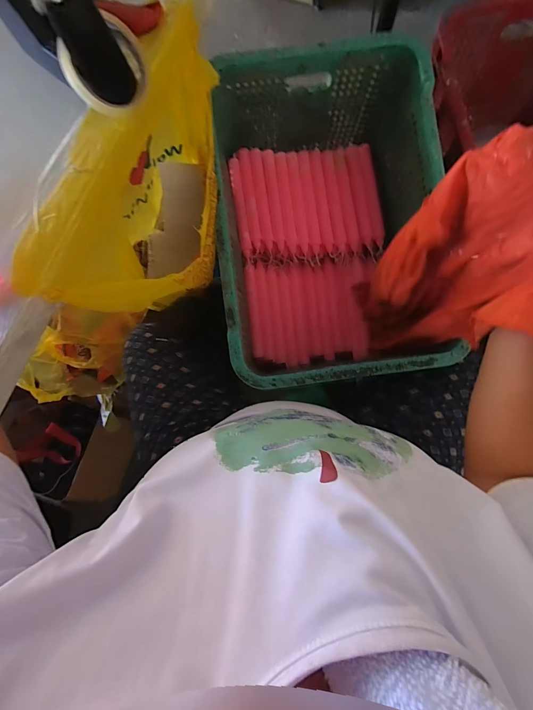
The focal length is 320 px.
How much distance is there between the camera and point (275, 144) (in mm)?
672

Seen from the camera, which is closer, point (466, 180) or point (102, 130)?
point (466, 180)

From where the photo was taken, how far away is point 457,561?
0.610 ft

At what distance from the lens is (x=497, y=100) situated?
70.3cm

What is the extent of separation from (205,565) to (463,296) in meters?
0.366

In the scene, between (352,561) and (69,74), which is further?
(69,74)

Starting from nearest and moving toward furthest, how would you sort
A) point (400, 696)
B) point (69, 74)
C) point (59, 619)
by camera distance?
point (400, 696) < point (59, 619) < point (69, 74)

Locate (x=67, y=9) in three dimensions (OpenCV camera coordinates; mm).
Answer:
(-186, -323, 298)

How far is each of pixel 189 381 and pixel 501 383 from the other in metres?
0.419

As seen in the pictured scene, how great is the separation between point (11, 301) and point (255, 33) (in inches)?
59.95

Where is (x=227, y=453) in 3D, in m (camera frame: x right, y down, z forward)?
(-0.029, 0.073, 0.238)

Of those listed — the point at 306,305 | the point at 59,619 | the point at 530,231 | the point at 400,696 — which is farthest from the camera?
the point at 306,305

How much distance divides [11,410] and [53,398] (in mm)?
363

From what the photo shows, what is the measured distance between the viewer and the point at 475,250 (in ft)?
1.094

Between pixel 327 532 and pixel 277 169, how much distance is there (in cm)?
66.7

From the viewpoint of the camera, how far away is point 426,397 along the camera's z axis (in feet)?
1.551

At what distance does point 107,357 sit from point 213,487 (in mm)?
617

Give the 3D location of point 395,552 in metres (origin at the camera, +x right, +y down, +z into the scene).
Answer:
(0.066, 0.101, 0.163)

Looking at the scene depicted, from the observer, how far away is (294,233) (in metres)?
0.633

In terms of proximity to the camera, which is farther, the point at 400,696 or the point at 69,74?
the point at 69,74

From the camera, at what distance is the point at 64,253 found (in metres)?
0.377

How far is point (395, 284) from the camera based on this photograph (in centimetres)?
42.6

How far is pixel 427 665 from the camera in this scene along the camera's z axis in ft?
0.414
